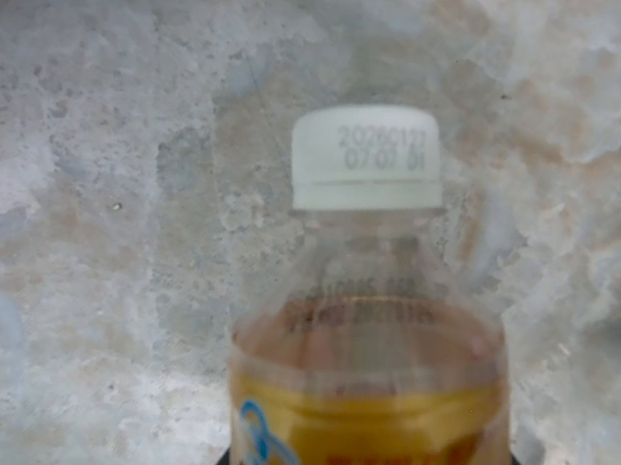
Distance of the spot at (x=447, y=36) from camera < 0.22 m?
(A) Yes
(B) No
A
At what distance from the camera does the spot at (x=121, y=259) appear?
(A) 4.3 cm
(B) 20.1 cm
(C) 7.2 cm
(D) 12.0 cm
D
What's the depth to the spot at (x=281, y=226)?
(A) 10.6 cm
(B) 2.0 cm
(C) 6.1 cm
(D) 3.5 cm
A
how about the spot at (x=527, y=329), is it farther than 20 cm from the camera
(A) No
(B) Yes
A
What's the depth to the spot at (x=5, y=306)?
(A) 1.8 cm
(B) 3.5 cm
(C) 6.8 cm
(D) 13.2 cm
D
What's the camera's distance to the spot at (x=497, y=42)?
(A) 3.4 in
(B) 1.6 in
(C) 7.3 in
A
